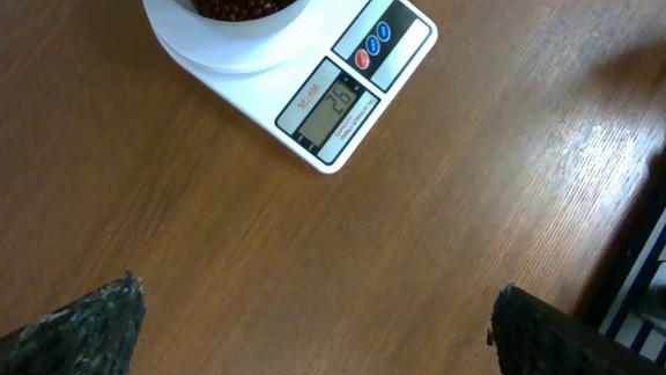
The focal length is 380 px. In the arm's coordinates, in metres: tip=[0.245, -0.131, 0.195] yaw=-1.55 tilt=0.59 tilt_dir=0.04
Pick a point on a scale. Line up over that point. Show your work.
Scale: at (312, 76)
Going straight down, the gripper lands at: (327, 247)
Gap right in the image ≈ -0.012 m
Gap up in the image ≈ 0.131 m
Image right, in the arm's axes = (cos(yaw), sin(yaw)) = (cos(-1.55), sin(-1.55)) = (0.021, -1.000)
Image up, in the arm's axes = (-sin(yaw), cos(yaw)) = (1.000, 0.021)
Move = gap right * image right + gap up * image up = -0.012 * (0.021, -1.000) + 0.131 * (1.000, 0.021) = (0.131, 0.015) m
Goal = tip + move = (0.245, -0.131) + (0.131, 0.015) = (0.376, -0.116) m
Distance to move = sqrt(0.131^2 + 0.015^2) = 0.132 m
Already lined up (within 0.02 m)? 0.132 >= 0.02, so no
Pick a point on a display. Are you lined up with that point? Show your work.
Display: at (335, 104)
Going straight down, the gripper lands at: (327, 247)
Gap right in the image ≈ 0.005 m
Gap up in the image ≈ 0.111 m
Image right, in the arm's axes = (cos(yaw), sin(yaw)) = (cos(-1.55), sin(-1.55)) = (0.021, -1.000)
Image up, in the arm's axes = (-sin(yaw), cos(yaw)) = (1.000, 0.021)
Move = gap right * image right + gap up * image up = 0.005 * (0.021, -1.000) + 0.111 * (1.000, 0.021) = (0.111, -0.003) m
Goal = tip + move = (0.245, -0.131) + (0.111, -0.003) = (0.356, -0.134) m
Distance to move = sqrt(0.111^2 + (-0.003)^2) = 0.111 m
Lined up (within 0.02 m)? 0.111 >= 0.02, so no
